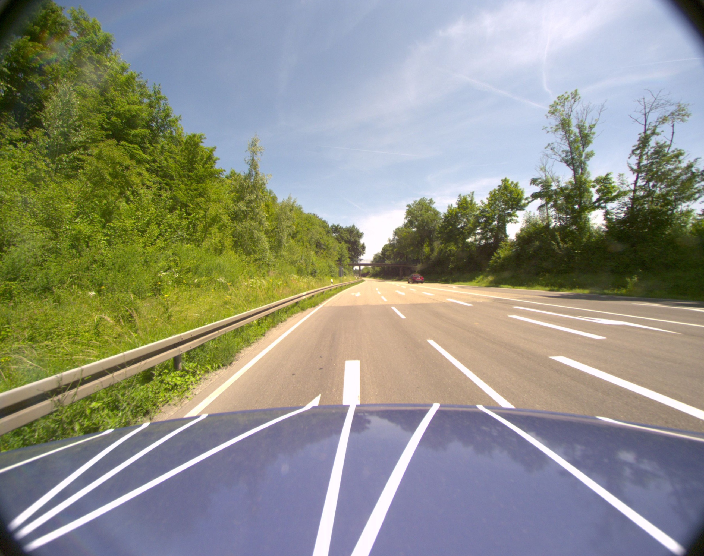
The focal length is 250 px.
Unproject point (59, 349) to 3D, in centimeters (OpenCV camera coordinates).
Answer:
(-564, 132, 475)

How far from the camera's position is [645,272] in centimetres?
1679

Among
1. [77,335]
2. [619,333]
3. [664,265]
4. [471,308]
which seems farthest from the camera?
[664,265]

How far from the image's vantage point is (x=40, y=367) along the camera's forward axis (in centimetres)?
410

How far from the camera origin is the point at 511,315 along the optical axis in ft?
30.1

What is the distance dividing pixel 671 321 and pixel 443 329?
6801mm

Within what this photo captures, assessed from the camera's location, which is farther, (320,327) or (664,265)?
(664,265)

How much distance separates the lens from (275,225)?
27.0m

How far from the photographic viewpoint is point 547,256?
81.8ft

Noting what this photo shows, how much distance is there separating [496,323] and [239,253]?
67.4ft

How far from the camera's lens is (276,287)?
18.6 metres

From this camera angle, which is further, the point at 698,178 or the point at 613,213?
the point at 613,213

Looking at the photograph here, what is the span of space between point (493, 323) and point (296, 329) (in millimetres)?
6370

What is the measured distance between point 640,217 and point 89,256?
29967mm

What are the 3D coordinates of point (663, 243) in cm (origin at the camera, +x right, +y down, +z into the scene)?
(2020, -239, 1609)

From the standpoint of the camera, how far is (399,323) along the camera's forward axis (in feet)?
27.9

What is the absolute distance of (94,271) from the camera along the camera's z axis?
739cm

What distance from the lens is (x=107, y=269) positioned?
703 cm

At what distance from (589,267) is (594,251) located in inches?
64.7

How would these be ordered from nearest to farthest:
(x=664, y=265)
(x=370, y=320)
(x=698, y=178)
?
(x=370, y=320)
(x=698, y=178)
(x=664, y=265)

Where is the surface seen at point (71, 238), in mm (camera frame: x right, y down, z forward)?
(-8221, -1232, 7197)

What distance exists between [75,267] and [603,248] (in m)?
30.3

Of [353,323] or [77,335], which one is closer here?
[77,335]
